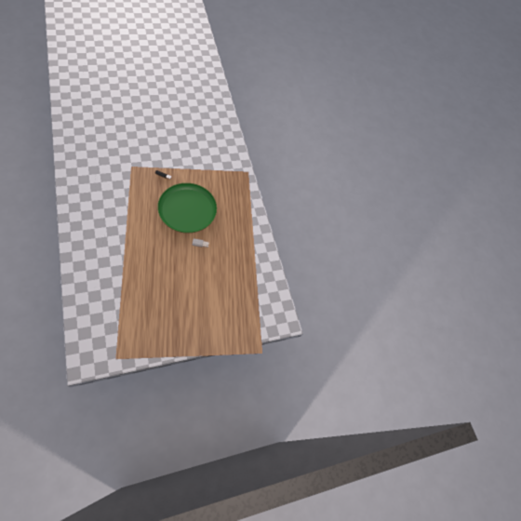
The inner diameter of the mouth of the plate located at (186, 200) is 14.9 centimeters.
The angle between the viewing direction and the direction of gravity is 27 deg.
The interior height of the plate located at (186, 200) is 1.5 centimeters.
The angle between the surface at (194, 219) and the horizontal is 0 deg.
